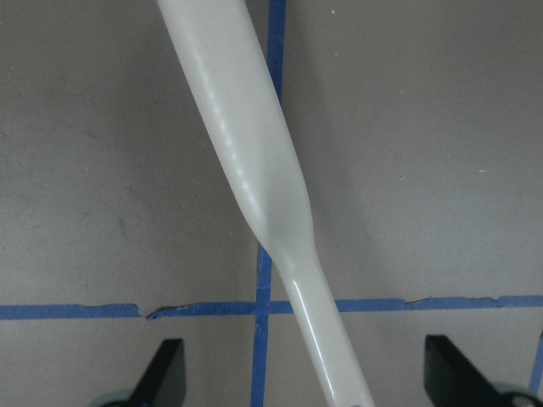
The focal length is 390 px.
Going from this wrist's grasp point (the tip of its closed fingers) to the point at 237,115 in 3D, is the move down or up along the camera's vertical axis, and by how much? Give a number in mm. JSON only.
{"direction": "up", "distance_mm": 103}

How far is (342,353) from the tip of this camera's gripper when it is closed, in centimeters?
6.6

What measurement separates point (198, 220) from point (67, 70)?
0.116 metres

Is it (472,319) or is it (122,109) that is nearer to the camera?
(122,109)

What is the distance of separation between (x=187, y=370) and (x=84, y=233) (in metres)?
0.120

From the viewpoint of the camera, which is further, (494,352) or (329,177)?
(494,352)

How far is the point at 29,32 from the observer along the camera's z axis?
217 millimetres

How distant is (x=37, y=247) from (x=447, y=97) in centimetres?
28.2

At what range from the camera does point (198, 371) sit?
281 millimetres

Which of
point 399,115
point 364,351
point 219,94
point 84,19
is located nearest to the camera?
point 219,94

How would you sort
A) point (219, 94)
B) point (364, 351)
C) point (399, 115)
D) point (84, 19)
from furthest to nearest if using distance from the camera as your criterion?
1. point (364, 351)
2. point (399, 115)
3. point (84, 19)
4. point (219, 94)

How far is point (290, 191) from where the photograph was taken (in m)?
0.207

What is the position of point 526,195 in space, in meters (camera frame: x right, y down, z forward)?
(0.185, -0.004, 0.289)

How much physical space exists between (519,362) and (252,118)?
1.002ft

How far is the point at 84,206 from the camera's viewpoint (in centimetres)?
24.3

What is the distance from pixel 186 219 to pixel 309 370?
148 mm

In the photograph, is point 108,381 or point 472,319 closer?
point 108,381

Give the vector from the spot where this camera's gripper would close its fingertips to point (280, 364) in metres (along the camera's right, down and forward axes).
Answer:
(-0.008, 0.061, 0.130)

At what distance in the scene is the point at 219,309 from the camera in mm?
272

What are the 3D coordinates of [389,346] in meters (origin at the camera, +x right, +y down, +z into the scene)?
(0.087, 0.112, 0.300)

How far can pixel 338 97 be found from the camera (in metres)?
0.251

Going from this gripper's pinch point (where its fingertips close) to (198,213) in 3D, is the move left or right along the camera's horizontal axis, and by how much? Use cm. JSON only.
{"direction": "left", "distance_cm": 6.1}

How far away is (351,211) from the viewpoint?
0.271 m

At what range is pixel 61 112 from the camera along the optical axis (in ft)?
0.750

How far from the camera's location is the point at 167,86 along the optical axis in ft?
0.769

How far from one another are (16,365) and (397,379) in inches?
10.81

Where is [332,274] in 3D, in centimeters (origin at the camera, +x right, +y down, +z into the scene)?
(3.9, 5.2, 27.9)
